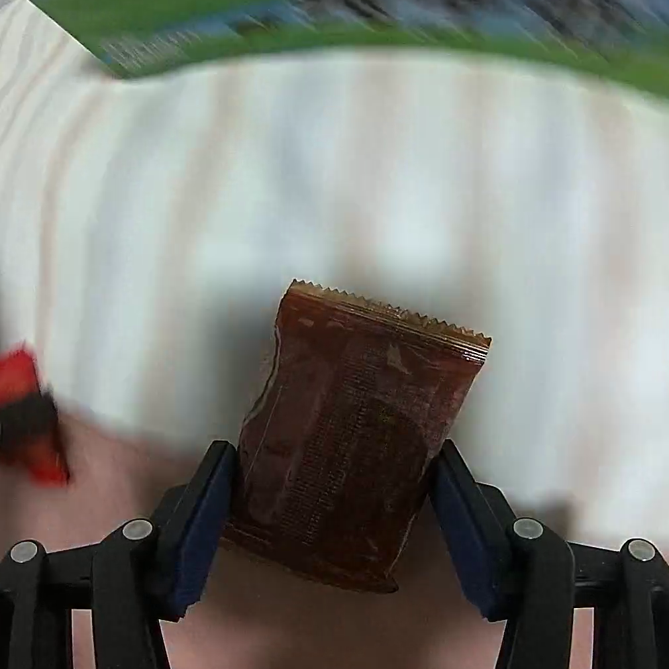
- If the picture were rotated 90 degrees to the left, would the red packet seen at <8, 377> sit below or above the brown snack packet seen at <360, 424>?
- below
- Which arrow key, left or right, moves a cursor on this image from the brown snack packet seen at <360, 424> toward the red packet seen at <8, 377>?
- left
